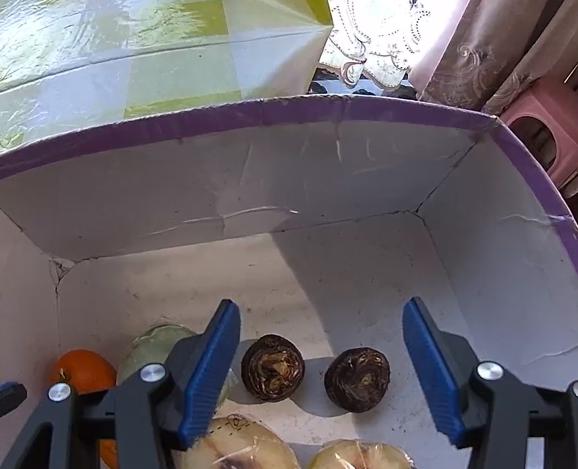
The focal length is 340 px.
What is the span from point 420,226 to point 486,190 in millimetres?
74

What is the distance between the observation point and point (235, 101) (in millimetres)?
147

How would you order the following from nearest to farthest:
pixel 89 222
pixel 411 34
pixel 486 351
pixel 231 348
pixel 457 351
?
pixel 457 351, pixel 231 348, pixel 89 222, pixel 486 351, pixel 411 34

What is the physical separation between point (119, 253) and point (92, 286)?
0.031 metres

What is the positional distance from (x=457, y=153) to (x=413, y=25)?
0.890m

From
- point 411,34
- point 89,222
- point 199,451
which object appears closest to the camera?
point 199,451

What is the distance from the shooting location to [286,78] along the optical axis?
16.3 centimetres

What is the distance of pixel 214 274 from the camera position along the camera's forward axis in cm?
22.4

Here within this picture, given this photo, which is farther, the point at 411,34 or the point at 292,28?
the point at 411,34

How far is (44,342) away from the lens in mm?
169

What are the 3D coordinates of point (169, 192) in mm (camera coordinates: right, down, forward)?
(-65, -22, 175)

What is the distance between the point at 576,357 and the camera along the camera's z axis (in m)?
0.140

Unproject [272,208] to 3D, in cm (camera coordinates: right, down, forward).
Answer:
(-1.1, -1.7, 22.2)

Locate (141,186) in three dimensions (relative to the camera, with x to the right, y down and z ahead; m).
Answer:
(-0.077, -0.024, 0.163)

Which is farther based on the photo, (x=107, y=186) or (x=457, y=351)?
(x=107, y=186)

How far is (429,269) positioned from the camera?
0.807 feet

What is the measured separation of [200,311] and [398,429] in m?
0.151

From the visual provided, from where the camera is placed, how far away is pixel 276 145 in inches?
6.58

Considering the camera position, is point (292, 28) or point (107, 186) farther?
point (292, 28)

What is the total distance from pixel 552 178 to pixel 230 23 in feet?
3.295

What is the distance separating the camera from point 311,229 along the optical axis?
249mm

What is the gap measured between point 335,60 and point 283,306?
3.202 ft

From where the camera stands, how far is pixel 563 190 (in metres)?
1.084
